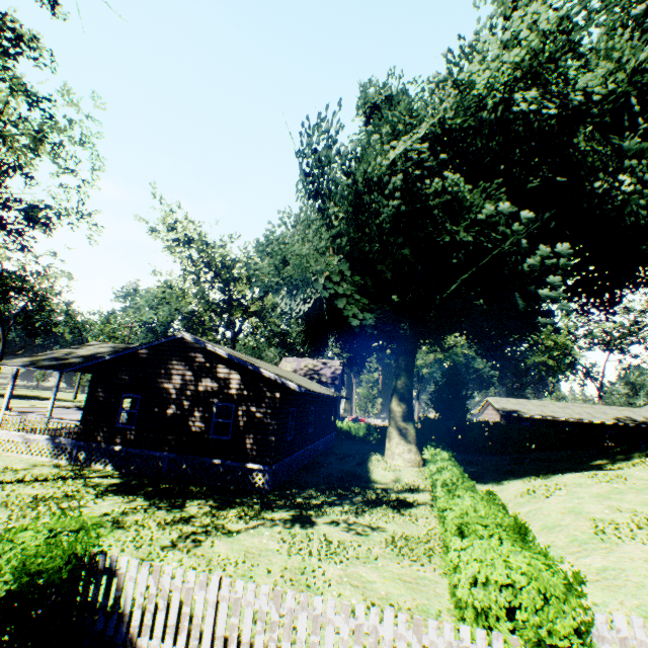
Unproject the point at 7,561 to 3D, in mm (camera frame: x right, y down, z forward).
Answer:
(-4025, 3020, 4121)

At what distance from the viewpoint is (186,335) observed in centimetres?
1581

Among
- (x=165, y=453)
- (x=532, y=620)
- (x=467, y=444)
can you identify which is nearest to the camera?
(x=532, y=620)

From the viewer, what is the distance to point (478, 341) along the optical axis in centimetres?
1975

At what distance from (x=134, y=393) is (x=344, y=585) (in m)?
13.5

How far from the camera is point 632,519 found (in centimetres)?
939

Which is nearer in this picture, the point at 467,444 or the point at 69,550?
the point at 69,550

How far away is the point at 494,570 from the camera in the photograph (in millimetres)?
4418

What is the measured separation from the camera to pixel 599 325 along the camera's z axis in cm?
5316

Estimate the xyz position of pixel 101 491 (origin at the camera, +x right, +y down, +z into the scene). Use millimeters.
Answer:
(-8258, 6226, 12039)

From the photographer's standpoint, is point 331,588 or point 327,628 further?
point 331,588

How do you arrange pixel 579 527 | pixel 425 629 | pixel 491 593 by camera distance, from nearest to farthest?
pixel 491 593 < pixel 425 629 < pixel 579 527

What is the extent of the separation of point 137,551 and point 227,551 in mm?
2189

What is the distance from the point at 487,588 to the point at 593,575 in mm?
5353

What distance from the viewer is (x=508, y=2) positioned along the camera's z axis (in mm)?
15266

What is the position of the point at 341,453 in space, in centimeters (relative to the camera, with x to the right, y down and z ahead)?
(145, 1058, 2656)

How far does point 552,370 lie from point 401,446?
2115 inches

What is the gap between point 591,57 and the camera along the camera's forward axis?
1664 centimetres

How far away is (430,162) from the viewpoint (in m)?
14.5

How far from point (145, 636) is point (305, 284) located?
17.8 m

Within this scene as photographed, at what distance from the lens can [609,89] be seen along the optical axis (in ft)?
41.3

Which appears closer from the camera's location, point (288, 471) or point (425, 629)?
point (425, 629)

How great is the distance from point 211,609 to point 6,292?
5784 cm
